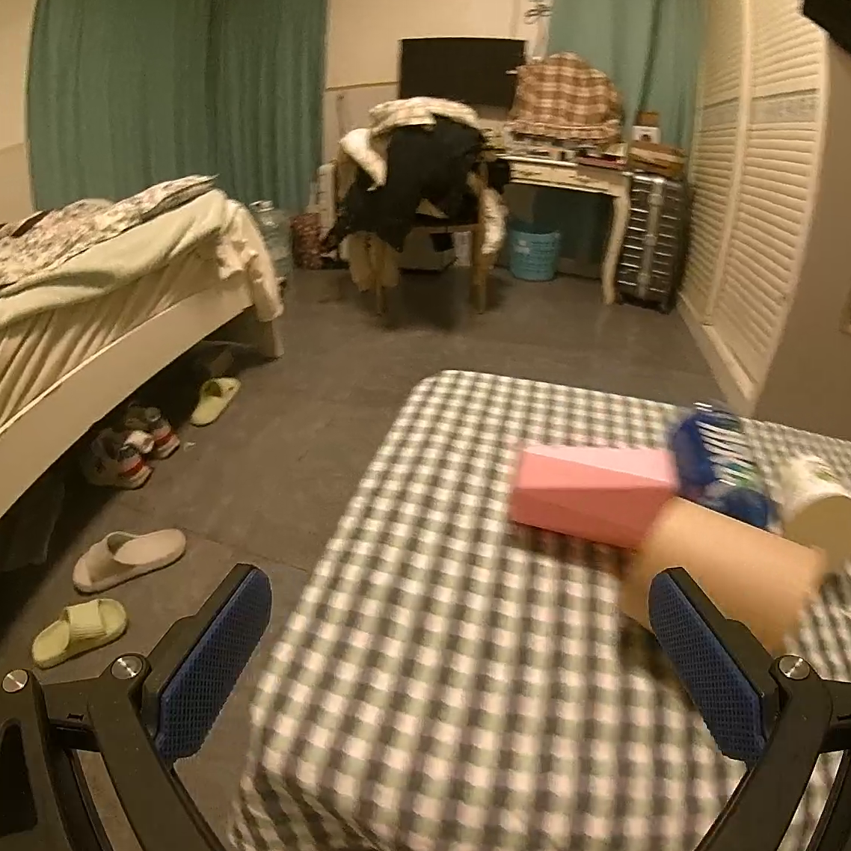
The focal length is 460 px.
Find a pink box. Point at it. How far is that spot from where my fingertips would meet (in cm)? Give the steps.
Where the fingertips would meet: at (456, 559), depth: about 13.1 cm
Pink box: at (606, 495), depth: about 26.0 cm
Ahead = object depth - fingertip depth = 26.0 - 13.1 = 12.9 cm
Right of the fingertips: about 8.8 cm
Down from the fingertips: about -0.2 cm
Distance = sqrt(ahead^2 + right^2 + down^2) = sqrt(12.9^2 + 8.8^2 + (-0.2)^2) = 15.6 cm
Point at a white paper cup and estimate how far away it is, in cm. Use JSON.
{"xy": [822, 515], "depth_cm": 23.9}
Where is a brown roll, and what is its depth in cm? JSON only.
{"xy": [756, 576], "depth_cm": 17.2}
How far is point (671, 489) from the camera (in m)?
0.247
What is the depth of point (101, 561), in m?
0.736
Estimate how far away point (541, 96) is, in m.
1.917
